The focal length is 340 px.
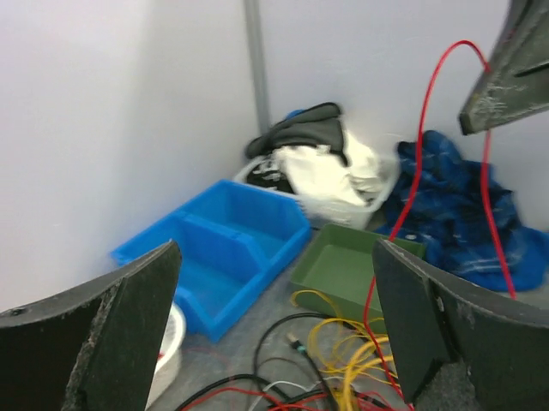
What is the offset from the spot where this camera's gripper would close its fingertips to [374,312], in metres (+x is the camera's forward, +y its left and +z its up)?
(0.371, -0.149, -0.147)

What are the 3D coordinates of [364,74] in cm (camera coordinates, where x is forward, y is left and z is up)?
(76.5, -19.6, 30.4)

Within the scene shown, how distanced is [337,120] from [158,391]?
0.648 metres

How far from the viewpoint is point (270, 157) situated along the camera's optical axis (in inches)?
33.01

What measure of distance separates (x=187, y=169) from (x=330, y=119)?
35.4cm

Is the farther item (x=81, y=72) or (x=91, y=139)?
(x=91, y=139)

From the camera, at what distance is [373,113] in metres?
0.803

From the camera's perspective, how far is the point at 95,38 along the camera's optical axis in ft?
1.733

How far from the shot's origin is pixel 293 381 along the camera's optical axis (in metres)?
0.490

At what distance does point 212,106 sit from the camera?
78.3 cm

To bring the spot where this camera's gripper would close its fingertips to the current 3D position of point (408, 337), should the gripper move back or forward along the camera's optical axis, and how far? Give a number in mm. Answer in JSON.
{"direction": "back", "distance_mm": 41}

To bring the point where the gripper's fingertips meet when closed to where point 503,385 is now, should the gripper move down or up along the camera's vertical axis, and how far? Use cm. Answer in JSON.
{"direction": "down", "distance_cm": 1.6}

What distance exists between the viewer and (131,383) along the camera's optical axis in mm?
101

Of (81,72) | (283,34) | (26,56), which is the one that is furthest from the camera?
(283,34)

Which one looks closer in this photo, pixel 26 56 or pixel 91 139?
pixel 26 56

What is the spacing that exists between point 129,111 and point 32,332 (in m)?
0.621

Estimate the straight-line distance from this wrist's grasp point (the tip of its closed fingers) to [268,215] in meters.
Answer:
0.602

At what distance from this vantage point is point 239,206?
2.613ft

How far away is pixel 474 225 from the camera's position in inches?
25.23

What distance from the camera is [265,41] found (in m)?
0.846

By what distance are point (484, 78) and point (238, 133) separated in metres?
0.739

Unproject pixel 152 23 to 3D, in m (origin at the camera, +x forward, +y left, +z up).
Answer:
(0.606, 0.232, 0.334)

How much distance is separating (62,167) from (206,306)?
0.336 metres

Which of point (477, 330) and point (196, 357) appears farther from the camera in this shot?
point (196, 357)

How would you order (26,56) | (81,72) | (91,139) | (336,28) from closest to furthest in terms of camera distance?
(26,56) < (81,72) < (91,139) < (336,28)

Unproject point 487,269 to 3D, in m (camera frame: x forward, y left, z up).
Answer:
(0.594, -0.371, -0.112)

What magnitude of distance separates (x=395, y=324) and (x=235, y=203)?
69.5 centimetres
